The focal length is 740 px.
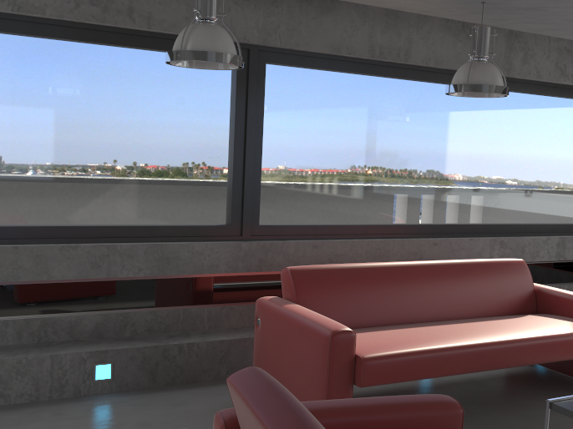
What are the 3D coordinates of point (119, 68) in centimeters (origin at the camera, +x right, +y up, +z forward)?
(-117, 103, 528)

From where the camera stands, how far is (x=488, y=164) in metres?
6.94

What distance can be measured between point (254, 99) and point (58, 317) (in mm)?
2142

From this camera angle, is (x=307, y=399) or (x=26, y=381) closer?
(x=307, y=399)

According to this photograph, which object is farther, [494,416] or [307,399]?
[494,416]

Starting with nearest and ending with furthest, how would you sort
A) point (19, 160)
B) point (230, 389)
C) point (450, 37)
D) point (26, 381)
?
point (230, 389)
point (26, 381)
point (19, 160)
point (450, 37)

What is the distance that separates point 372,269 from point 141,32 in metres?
2.34

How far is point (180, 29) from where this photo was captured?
5.30 m

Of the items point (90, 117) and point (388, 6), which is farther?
point (90, 117)

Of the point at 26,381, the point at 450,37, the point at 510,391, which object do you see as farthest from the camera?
the point at 450,37

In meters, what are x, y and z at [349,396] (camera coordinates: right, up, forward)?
(0.37, -1.07, 4.30)

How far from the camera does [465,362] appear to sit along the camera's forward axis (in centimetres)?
459

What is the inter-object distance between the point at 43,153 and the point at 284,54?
196cm

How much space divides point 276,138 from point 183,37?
92.1 inches

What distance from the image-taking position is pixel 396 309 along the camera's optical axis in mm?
5315

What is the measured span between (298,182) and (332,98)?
750 millimetres

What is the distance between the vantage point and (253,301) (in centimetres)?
577

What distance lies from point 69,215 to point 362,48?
263 centimetres

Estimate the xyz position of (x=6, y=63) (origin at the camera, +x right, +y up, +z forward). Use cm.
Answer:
(-183, 99, 494)

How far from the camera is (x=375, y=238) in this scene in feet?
20.8

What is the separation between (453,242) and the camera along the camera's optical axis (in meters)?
6.65

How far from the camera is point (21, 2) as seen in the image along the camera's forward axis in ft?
15.8

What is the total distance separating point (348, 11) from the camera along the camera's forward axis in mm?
5916
